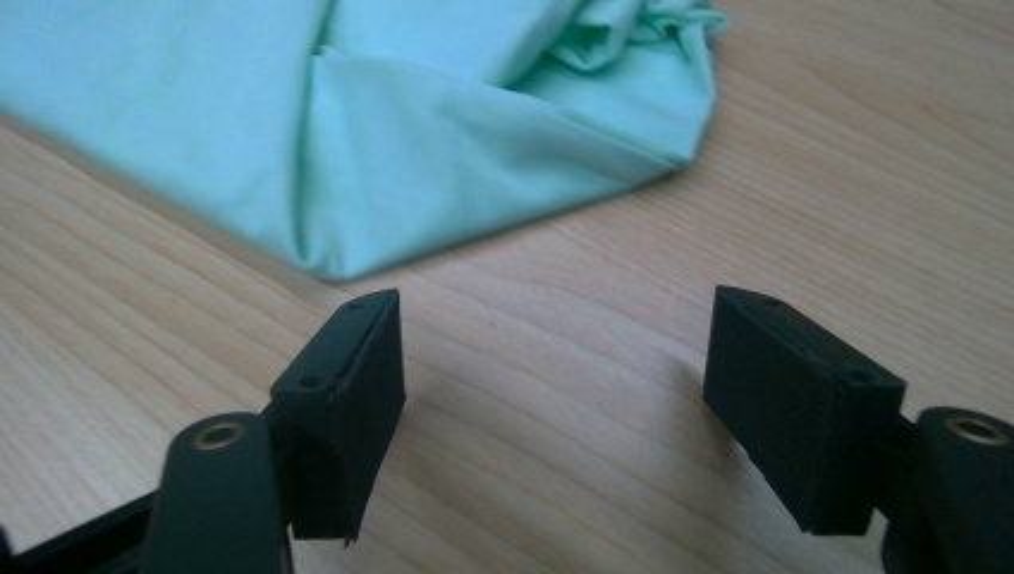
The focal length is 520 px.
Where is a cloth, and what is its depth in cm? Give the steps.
Location: (359, 118)
Edges: (63, 139), (701, 139)
Span in pixels = 701 − 63 = 638 px
True span ≈ 18.6 cm
Distance = focal length × true span ÷ span in pixels = 520 × 18.6 ÷ 638 = 15.2 cm
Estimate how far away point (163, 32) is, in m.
0.169
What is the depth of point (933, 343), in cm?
11.5
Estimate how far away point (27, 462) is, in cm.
10.7
